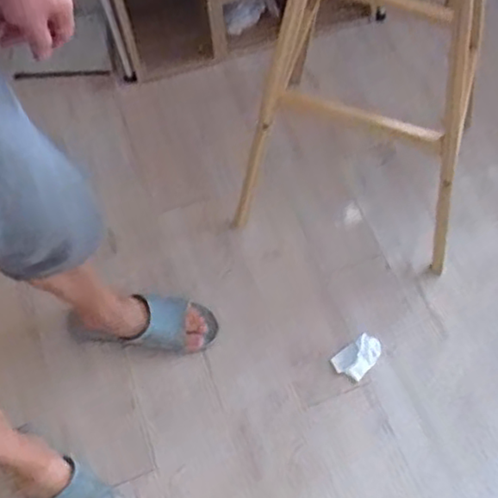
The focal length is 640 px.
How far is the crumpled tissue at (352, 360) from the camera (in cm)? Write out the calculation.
Edge pixels: (338, 374), (375, 337)
Actual size ≈ 10.5 cm
Size in pixels = √((375 − 338)² + (374 − 337)²) = 52 px
Distance from the camera = focal length × actual size / size in pixels = 640 × 10.5 / 52 = 129.2 cm
